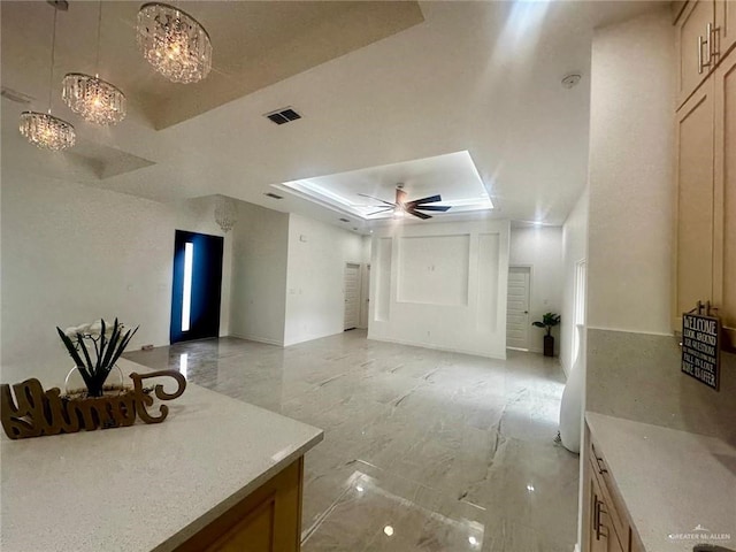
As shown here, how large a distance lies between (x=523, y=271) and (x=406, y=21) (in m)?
6.25

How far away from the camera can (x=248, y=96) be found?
7.11 feet

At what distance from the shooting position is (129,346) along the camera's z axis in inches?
213

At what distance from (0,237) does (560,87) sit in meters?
6.60

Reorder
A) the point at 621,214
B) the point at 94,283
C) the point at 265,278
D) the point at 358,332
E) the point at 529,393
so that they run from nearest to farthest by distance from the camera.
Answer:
the point at 621,214 → the point at 529,393 → the point at 94,283 → the point at 265,278 → the point at 358,332

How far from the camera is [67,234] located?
4613mm

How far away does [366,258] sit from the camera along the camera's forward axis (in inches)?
361

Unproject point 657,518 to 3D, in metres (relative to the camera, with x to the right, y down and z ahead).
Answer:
(0.79, 0.66, 0.81)

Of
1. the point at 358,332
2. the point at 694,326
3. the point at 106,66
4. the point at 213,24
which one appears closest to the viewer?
the point at 694,326

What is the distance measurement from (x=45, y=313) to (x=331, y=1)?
573 cm

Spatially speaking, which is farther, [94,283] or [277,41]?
[94,283]

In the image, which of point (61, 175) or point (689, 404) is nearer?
point (689, 404)

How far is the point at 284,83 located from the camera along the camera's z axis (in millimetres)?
2020

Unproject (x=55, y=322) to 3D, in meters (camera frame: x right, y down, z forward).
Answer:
(-4.76, 0.71, 4.56)

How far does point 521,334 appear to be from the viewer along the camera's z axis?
668cm

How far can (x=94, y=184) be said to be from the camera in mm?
4766

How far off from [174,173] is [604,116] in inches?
180

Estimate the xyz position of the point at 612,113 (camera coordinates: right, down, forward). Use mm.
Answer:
(1187, -791, 1451)

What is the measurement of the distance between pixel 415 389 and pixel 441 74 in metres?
3.55

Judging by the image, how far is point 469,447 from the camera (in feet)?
8.68

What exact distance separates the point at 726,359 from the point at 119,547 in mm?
2083

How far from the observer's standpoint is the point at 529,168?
3.30 m

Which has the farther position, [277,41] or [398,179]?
[398,179]
